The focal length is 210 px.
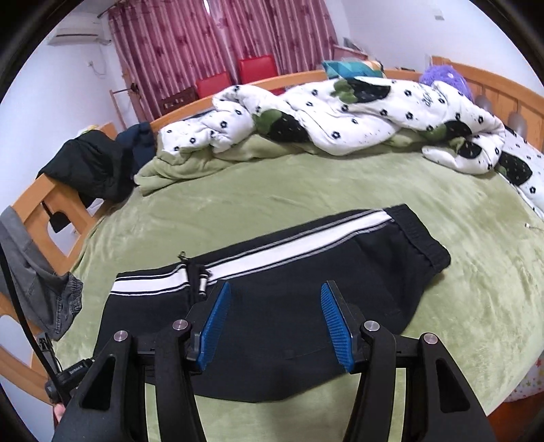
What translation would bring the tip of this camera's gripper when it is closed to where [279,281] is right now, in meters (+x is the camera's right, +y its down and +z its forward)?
(0.004, 0.042, 0.190)

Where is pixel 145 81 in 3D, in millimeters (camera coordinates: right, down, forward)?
(-1461, -1673, 1539)

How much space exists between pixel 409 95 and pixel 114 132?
4.489 feet

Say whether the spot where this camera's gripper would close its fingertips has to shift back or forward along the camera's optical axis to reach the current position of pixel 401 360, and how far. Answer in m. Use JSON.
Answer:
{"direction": "back", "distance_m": 0.068}

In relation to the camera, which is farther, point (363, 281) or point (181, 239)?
point (181, 239)

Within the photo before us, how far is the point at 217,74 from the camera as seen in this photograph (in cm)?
164.6

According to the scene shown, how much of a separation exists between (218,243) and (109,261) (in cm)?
41.3

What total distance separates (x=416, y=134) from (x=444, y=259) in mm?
505

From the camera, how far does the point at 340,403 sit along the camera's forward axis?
0.19 m

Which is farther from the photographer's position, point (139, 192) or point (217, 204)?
point (139, 192)

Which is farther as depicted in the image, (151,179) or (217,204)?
(151,179)

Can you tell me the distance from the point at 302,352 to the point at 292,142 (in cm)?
61.5

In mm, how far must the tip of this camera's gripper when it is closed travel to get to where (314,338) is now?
168

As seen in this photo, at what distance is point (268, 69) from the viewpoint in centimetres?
160.1

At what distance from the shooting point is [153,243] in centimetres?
51.2

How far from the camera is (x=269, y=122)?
622mm

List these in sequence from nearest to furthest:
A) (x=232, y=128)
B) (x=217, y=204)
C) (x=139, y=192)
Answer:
(x=217, y=204)
(x=232, y=128)
(x=139, y=192)

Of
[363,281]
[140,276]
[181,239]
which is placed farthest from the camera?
[181,239]

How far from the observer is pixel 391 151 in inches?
22.88

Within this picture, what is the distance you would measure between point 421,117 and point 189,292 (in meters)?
0.78

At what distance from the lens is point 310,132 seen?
60.2 cm

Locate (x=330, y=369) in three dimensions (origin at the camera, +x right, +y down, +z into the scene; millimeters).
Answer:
(67, 168, 208)

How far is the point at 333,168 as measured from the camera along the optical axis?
57.0cm

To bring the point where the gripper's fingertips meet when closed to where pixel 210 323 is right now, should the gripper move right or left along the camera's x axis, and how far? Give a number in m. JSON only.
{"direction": "left", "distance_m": 0.028}

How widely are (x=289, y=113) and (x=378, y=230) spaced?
1.668ft

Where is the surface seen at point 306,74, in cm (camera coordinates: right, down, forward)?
(14.2, -72.1, 76.3)

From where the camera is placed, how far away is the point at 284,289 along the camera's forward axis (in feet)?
1.00
